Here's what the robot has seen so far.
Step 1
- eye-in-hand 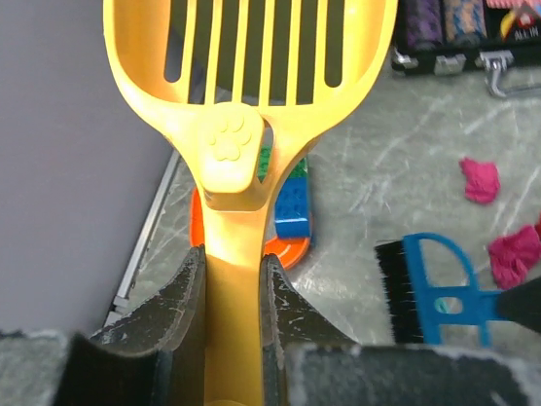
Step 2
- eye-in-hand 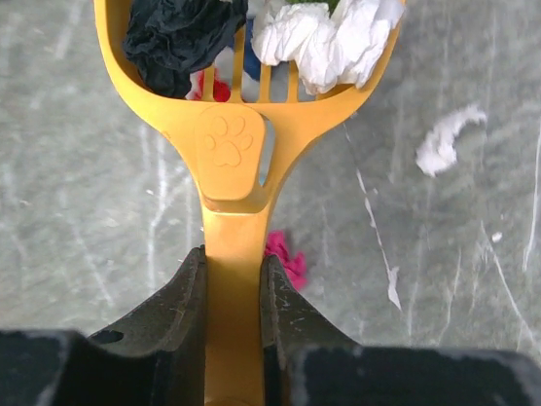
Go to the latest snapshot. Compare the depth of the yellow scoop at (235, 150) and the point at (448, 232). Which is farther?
point at (448, 232)
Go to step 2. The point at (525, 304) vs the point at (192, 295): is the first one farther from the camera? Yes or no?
yes
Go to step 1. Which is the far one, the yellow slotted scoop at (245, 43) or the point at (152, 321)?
yellow slotted scoop at (245, 43)
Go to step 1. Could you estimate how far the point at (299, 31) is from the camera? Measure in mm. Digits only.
169
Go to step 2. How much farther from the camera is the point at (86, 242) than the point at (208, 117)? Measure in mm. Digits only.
207
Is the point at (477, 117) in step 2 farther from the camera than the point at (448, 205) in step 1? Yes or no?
no
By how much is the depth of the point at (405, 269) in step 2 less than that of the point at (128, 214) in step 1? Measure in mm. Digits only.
185
